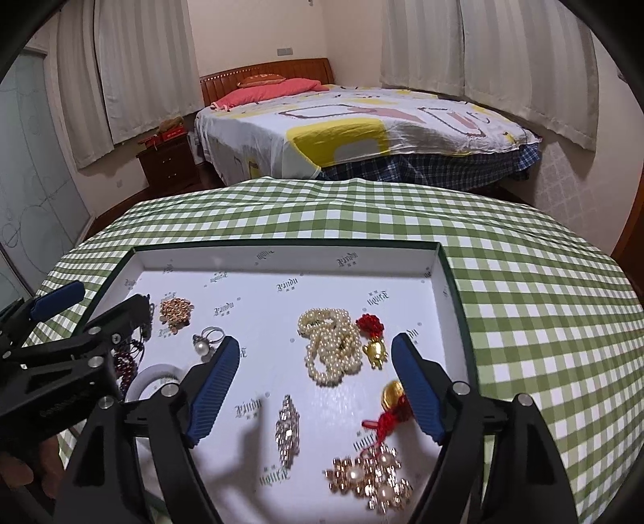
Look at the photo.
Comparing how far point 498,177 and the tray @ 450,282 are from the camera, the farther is point 498,177.
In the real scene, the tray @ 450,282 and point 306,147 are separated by 35.7 cm, point to point.
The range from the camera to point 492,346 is 14.9 cm.
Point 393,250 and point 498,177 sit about 101.8 cm from each other.
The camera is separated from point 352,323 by 17.9 cm.
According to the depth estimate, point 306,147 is 40.2 cm from the camera.
